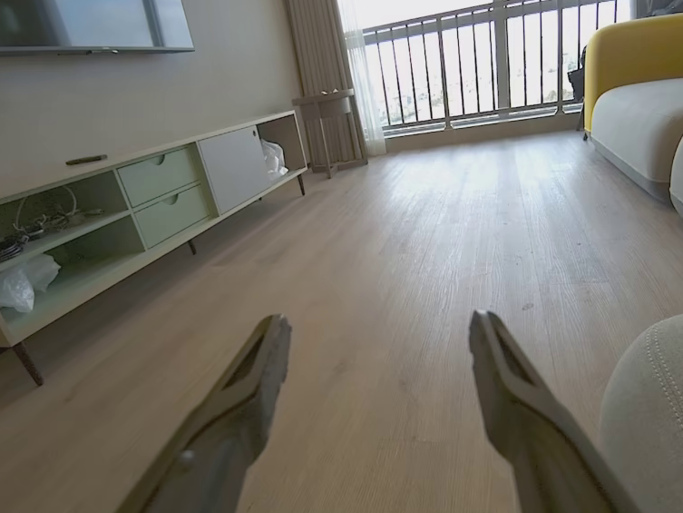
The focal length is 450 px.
Prompt: Tell me how far into the scene the point at column 453, row 271 sits, measured from the camera.
A: 135 cm B: 200 cm C: 91 cm
Response: A

Prompt: Does the point at column 234, row 224 fall at a range of less than 400 cm from the camera?
A: No B: Yes
Response: B

Prompt: Please verify whether the lens is less than 150 cm from the point at column 450, row 81.
A: Yes B: No
Response: B

Prompt: what depth is the point at column 142, row 427 at
A: 47 cm B: 100 cm C: 22 cm
Response: B

Prompt: how far is the point at column 234, row 224 from the point at column 23, row 12 in real life
A: 245 cm B: 120 cm C: 59 cm
Response: B

Prompt: What's the 3D distance the point at column 142, row 427 to the point at column 450, row 81?
A: 314 cm B: 557 cm
Response: A

Prompt: Give me the depth of the point at column 375, row 440.
A: 81 cm B: 39 cm
Response: A

